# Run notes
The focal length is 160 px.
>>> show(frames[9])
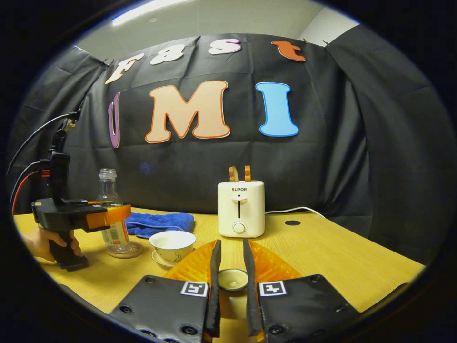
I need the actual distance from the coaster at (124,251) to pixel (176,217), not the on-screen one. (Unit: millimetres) 238 mm
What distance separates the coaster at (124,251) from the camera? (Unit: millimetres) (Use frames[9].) 239 mm
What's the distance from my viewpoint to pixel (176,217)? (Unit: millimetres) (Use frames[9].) 465 mm
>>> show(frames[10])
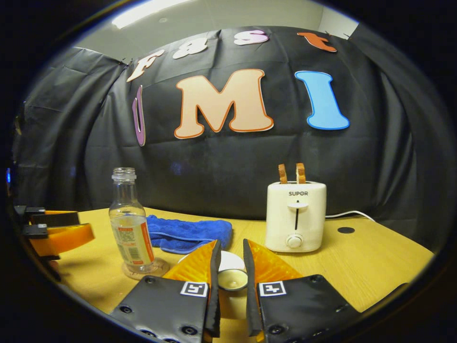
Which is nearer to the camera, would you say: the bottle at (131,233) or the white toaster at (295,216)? The bottle
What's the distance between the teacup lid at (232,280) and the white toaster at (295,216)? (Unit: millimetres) 222 mm
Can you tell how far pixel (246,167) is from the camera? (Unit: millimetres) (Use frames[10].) 551 mm
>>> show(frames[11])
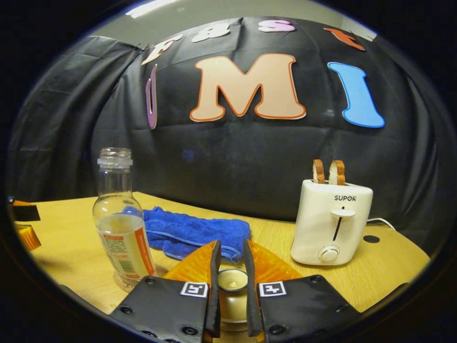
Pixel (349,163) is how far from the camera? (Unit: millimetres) 358 mm
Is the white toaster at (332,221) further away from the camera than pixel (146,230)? No
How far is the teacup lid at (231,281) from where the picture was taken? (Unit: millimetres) 87 mm
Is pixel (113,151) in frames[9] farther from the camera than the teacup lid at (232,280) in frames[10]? Yes
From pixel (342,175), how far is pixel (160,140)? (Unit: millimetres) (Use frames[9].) 839 mm
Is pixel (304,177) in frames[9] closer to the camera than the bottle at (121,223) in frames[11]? No
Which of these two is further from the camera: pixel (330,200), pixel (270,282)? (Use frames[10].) Pixel (330,200)
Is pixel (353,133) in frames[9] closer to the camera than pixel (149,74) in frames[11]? Yes
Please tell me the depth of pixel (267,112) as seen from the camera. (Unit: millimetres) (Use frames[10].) 513 mm
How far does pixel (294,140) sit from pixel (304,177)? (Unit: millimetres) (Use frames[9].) 183 mm
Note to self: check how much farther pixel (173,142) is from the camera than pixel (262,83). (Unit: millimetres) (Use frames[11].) 160 mm
